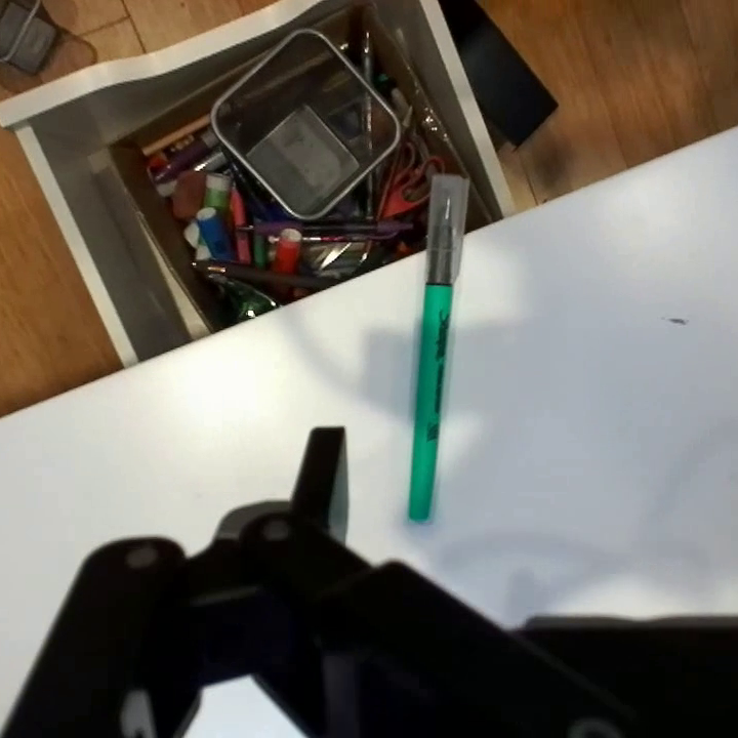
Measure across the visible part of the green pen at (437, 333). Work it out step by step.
Physical size ~ 13.4 cm
Opposite edges: (423, 521), (450, 176)
Size in pixels = sqrt((450 - 423)**2 + (521 - 176)**2) = 346 px
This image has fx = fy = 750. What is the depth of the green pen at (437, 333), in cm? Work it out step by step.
Distance = focal length * physical size / size in pixels = 750 * 13.4 / 346 = 29.0 cm
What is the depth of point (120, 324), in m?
0.565
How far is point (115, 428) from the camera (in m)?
0.293
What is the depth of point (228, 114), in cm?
57.1
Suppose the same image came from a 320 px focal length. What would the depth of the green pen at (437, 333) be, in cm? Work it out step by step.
Distance = focal length * physical size / size in pixels = 320 * 13.4 / 346 = 12.4 cm
